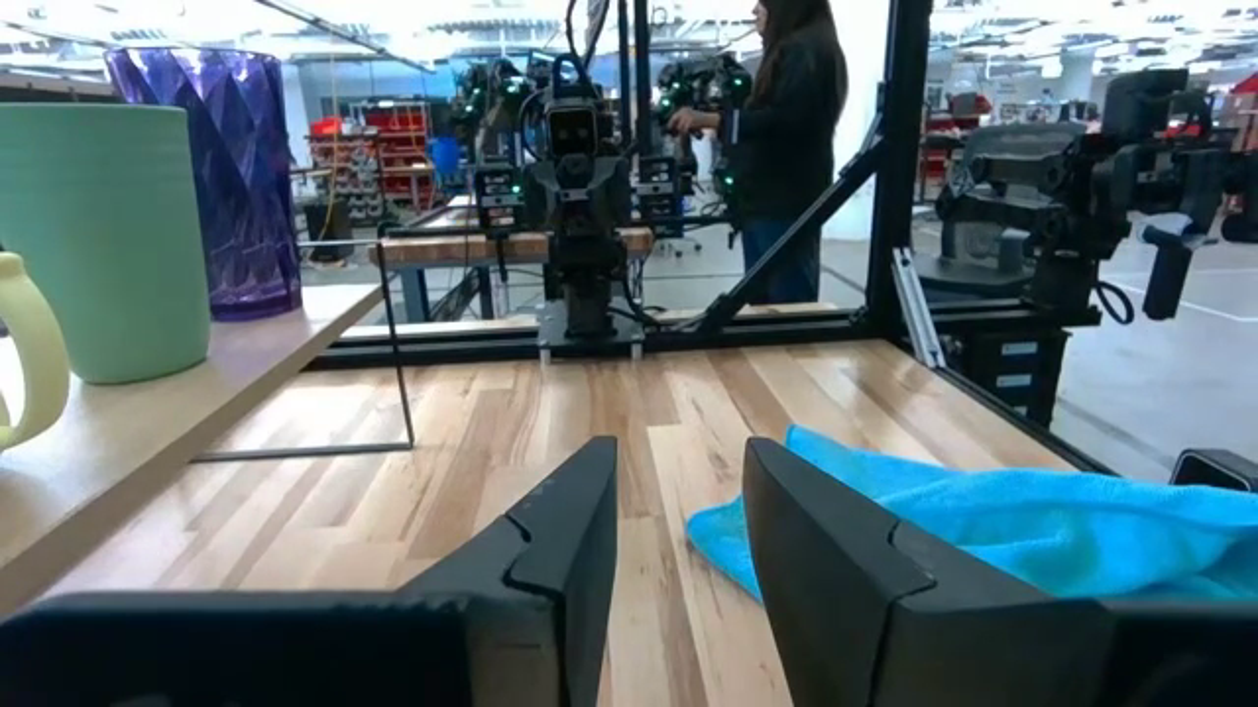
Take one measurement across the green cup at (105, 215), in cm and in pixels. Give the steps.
Physical size ~ 12.5 cm
Edges: (105, 107), (105, 381)
Size in the image = 381 - 107 = 274 px
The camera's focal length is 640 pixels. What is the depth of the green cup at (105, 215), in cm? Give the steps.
Distance = focal length * physical size / size in the image = 640 * 12.5 / 274 = 29.2 cm
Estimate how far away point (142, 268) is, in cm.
29.2
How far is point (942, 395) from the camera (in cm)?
62.2
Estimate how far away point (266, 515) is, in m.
0.458
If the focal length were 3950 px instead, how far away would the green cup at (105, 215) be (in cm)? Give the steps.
Distance = focal length * physical size / size in the image = 3950 * 12.5 / 274 = 180.2 cm
